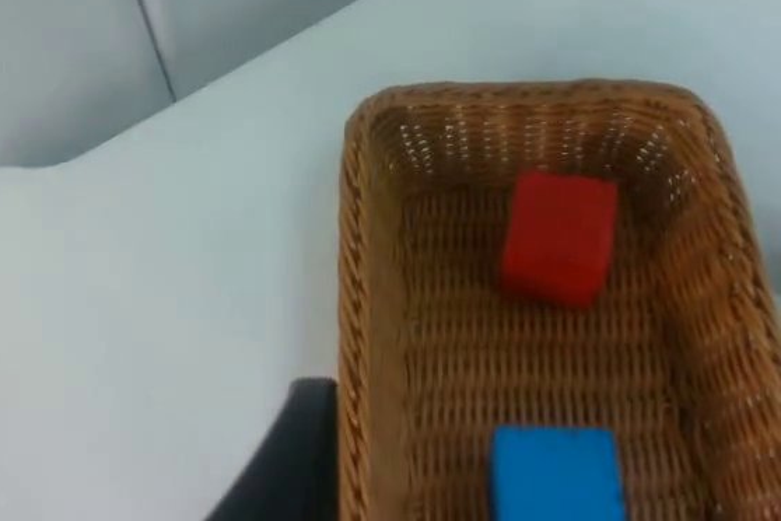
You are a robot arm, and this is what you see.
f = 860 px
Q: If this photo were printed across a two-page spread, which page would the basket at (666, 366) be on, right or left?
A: right
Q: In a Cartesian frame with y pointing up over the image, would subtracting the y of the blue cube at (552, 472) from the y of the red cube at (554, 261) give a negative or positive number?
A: positive
